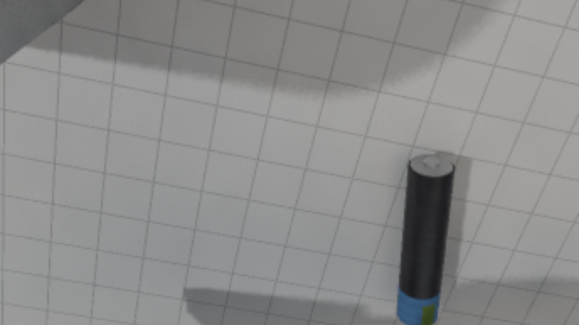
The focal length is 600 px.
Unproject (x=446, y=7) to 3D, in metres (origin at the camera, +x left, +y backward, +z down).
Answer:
(-0.032, -0.121, -0.032)

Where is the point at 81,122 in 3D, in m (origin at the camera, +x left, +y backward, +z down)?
(0.046, -0.136, -0.009)

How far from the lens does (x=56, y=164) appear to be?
141mm

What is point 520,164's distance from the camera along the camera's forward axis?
139 mm

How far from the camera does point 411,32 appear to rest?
0.406 feet

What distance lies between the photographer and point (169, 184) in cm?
14.3

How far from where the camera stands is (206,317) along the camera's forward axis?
163 mm

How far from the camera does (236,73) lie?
5.08 inches

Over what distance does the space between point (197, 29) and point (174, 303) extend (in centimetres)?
7.5

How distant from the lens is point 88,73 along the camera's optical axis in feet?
0.427

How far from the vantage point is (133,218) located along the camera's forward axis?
0.486 ft
